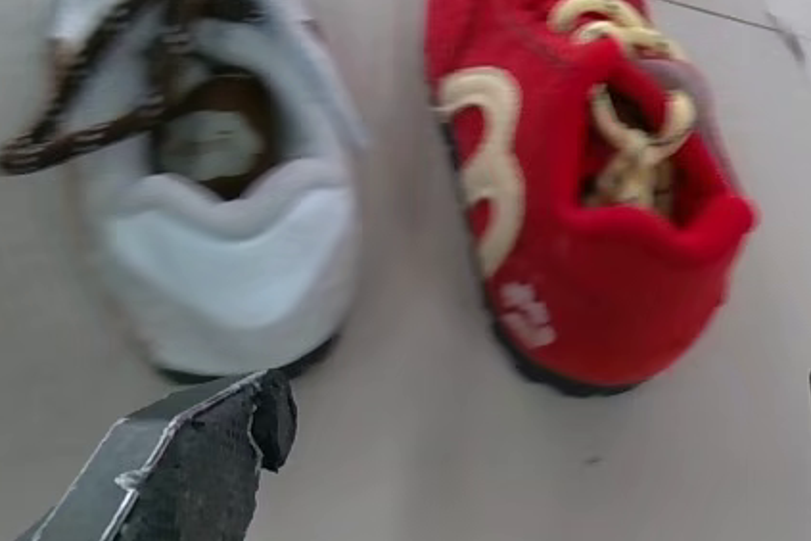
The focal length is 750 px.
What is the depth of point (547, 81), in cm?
18.8
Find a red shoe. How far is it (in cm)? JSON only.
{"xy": [610, 221], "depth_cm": 17.2}
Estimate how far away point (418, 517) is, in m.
0.18
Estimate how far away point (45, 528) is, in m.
0.06
